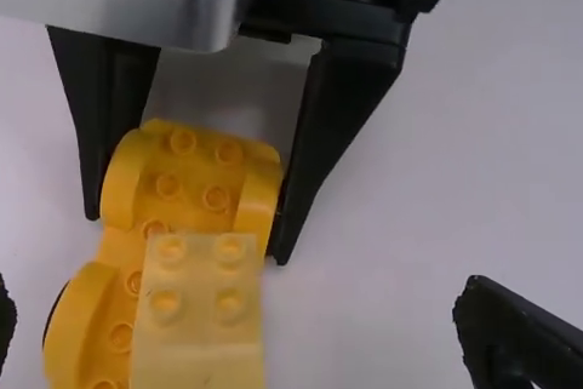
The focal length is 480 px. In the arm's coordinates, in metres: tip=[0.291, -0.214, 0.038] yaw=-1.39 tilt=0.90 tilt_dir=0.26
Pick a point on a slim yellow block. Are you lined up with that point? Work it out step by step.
Slim yellow block: pixel (196, 366)
Spot straight below the gripper: (244, 312)
Gap right in the picture ≈ -0.012 m
Gap up in the picture ≈ -0.012 m
Picture right, in the arm's axes = (cos(yaw), sin(yaw)) = (cos(-1.39), sin(-1.39)) = (0.180, -0.984)
Picture up, in the arm's axes = (-sin(yaw), cos(yaw)) = (0.984, 0.180)
Move = gap right * picture right + gap up * picture up = -0.012 * (0.180, -0.984) + (-0.012) * (0.984, 0.180) = (-0.014, 0.010) m
Goal = tip + move = (0.291, -0.214) + (-0.014, 0.010) = (0.277, -0.204) m
Length of the move = sqrt((-0.014)^2 + 0.010^2) = 0.017 m
Lined up (within 0.02 m)? 0.017 < 0.02, so yes
